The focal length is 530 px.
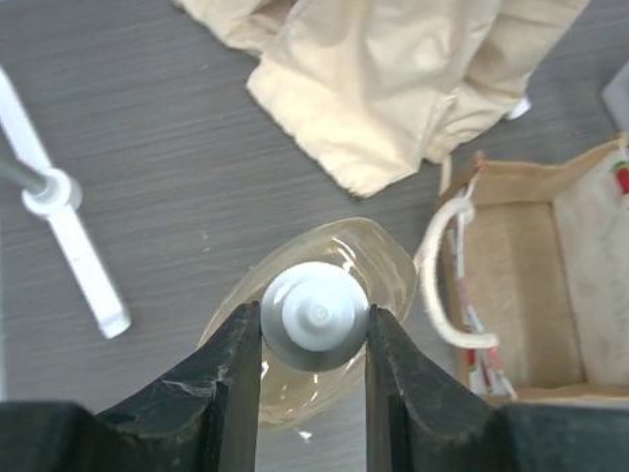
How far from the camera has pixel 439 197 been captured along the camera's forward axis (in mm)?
582

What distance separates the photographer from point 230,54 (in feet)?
2.155

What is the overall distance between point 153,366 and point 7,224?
0.249m

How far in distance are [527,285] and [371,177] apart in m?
0.203

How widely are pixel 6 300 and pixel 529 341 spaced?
1.910ft

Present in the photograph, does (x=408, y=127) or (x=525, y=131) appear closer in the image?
(x=408, y=127)

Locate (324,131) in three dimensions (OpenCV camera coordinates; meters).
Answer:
(0.012, -0.119, 0.612)

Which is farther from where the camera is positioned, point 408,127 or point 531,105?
point 531,105

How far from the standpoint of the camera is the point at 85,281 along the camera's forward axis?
0.576m

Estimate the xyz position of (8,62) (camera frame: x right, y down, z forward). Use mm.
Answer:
(-389, -221, 679)

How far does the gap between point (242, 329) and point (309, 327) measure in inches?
0.87

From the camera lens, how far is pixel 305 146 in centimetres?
60.8

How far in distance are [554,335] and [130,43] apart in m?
0.606

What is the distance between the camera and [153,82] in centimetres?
65.5

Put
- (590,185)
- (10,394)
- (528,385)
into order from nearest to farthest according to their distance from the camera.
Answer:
(590,185) < (528,385) < (10,394)

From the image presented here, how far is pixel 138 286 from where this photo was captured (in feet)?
1.944

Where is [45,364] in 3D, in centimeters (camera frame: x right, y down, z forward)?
(-29.8, 14.3, 57.7)

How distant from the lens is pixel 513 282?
56.3cm

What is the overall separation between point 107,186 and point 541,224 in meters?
0.497

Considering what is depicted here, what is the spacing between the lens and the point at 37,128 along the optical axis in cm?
65.2

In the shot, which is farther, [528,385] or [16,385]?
[16,385]

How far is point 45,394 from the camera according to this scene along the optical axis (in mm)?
569

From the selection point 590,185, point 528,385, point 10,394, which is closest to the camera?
point 590,185
